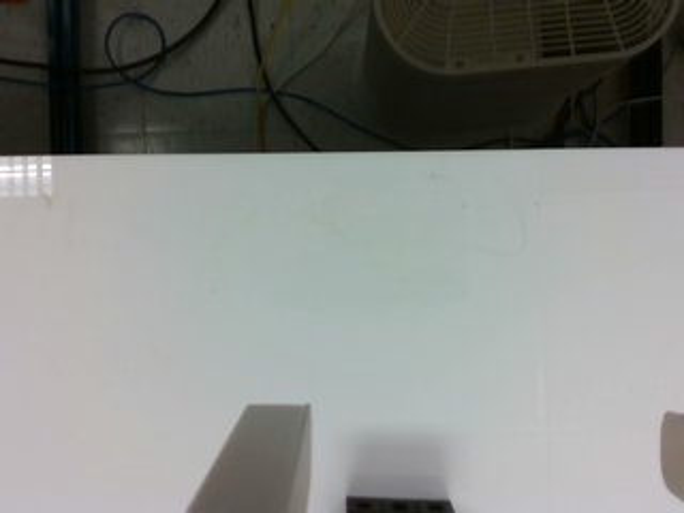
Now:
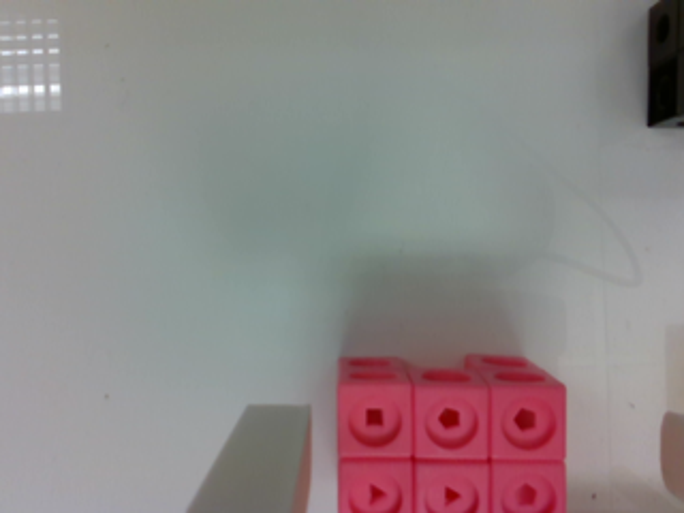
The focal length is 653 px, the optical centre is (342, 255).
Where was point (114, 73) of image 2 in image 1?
out of view
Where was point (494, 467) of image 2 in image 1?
out of view
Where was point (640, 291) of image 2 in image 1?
out of view
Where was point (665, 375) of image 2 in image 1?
out of view
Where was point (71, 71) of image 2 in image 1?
out of view
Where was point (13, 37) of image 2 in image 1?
out of view
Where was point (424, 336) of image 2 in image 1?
out of view
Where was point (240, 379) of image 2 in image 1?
out of view
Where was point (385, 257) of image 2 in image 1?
out of view
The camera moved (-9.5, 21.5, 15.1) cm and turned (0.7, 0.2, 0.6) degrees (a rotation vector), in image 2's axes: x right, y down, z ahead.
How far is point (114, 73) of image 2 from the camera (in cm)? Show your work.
Same point in image 1: out of view, so can't triangulate
Estimated depth ≈ 20.7 cm
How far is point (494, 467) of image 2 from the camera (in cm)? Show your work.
Same point in image 1: out of view, so can't triangulate
Estimated depth ≈ 17.1 cm
